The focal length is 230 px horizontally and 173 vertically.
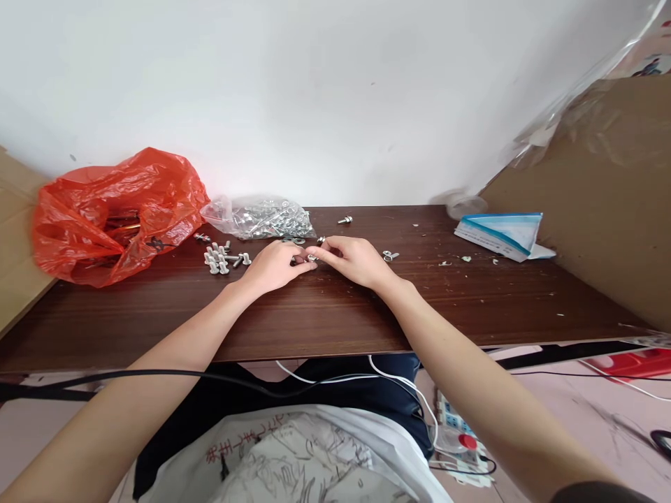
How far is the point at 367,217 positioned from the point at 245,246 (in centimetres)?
27.9

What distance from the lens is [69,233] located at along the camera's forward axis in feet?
0.828

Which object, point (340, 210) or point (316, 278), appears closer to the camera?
point (316, 278)

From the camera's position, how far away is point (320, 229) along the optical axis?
1.489ft

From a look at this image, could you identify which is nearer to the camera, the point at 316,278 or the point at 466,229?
the point at 316,278

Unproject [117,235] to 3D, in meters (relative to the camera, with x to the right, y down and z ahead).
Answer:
(-0.381, -0.039, 0.323)

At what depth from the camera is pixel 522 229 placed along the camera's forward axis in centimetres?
45.3

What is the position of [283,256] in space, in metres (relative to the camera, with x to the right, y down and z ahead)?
(-0.067, 0.008, 0.284)

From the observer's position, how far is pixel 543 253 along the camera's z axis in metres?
0.484

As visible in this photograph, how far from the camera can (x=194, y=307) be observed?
0.849 ft

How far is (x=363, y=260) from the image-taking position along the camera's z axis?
0.294 m

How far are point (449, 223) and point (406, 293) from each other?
13.18 inches

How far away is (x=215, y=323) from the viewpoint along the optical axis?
0.669 feet

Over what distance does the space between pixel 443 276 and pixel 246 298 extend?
0.308m

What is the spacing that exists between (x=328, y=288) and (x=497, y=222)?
33.9 cm

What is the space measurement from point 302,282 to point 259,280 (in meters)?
0.086

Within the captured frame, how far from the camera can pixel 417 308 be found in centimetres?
27.6

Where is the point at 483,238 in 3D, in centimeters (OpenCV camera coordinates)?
(25.6, -3.0, 48.0)

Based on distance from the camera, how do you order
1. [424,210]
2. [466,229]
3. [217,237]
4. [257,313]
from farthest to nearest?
[424,210] > [466,229] > [217,237] > [257,313]

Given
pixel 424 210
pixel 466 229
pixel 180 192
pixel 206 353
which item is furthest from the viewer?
pixel 424 210

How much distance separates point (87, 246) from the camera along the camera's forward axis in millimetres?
255

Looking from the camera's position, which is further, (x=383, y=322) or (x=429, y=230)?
(x=429, y=230)

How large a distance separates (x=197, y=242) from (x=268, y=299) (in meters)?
0.196
